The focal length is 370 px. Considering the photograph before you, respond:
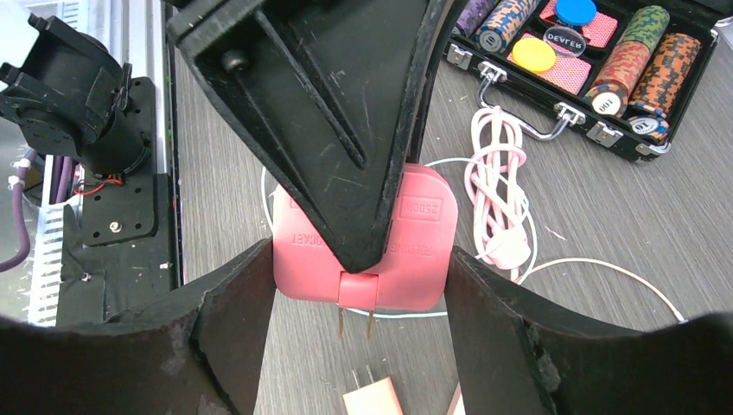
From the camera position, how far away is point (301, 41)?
0.330 feet

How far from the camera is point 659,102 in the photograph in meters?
0.399

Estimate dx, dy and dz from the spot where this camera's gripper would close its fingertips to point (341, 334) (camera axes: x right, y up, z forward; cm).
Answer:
(-2.2, -9.8, 19.2)

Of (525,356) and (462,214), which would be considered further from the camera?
(462,214)

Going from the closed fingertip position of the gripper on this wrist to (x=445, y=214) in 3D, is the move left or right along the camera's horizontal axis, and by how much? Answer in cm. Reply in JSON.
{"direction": "right", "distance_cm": 3.0}

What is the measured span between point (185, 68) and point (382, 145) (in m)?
0.444

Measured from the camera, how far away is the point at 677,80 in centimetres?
41.2

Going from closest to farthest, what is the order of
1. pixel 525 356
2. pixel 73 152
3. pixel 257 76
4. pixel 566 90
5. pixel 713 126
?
pixel 525 356 → pixel 257 76 → pixel 73 152 → pixel 566 90 → pixel 713 126

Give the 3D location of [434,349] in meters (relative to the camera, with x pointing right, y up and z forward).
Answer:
(0.060, -0.128, 0.340)

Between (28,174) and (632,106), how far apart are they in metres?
0.663

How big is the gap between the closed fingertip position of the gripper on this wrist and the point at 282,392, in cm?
23.8

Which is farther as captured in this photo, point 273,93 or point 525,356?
point 273,93

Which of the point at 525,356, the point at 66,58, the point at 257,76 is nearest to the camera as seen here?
the point at 525,356

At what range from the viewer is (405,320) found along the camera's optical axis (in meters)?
0.349

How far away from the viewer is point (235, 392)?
0.332 ft

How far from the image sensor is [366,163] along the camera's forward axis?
4.32 inches

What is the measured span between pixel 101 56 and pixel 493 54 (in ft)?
1.250

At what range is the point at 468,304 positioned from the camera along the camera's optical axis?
0.367ft

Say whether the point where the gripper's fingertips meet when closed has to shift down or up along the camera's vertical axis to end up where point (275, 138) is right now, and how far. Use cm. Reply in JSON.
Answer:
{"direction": "up", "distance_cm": 3.7}

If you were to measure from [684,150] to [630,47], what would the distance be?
0.436 feet

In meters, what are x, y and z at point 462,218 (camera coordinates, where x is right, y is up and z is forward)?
(0.097, -0.010, 0.387)

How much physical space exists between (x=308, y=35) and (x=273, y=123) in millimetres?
26

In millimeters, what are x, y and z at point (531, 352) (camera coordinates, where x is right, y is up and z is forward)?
(31, -27, 70)

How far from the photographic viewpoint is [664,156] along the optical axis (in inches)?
16.57

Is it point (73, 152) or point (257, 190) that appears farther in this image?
point (257, 190)

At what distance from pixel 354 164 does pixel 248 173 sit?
32.0 centimetres

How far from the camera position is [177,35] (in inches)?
3.55
